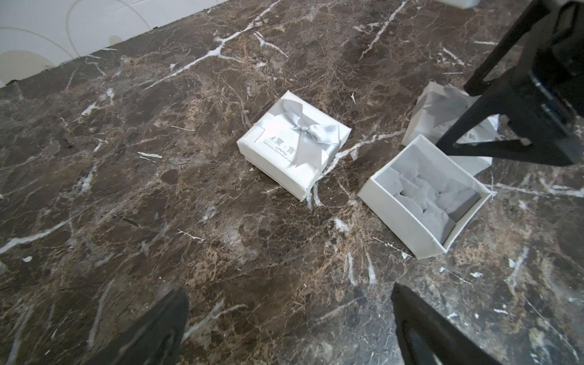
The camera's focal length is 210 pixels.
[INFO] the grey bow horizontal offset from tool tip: 19 mm to the right
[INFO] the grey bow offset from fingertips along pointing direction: 104 mm
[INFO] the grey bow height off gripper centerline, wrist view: 34 mm up
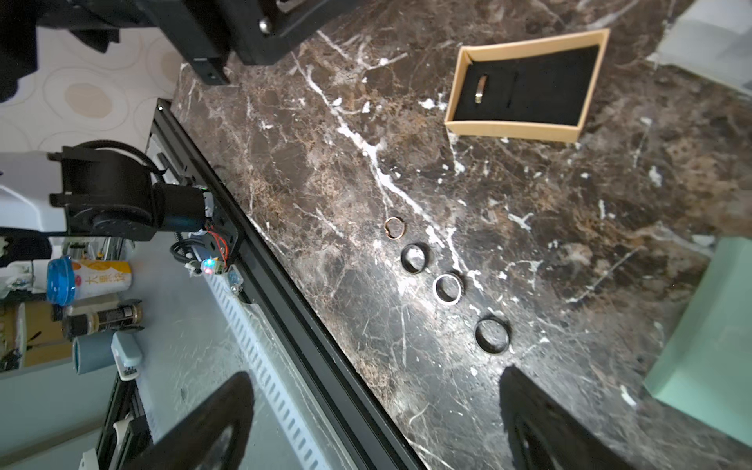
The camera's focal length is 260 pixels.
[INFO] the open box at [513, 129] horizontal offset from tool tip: 84 mm to the right
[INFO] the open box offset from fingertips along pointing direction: 110 mm
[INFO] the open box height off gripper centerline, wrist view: 69 mm up
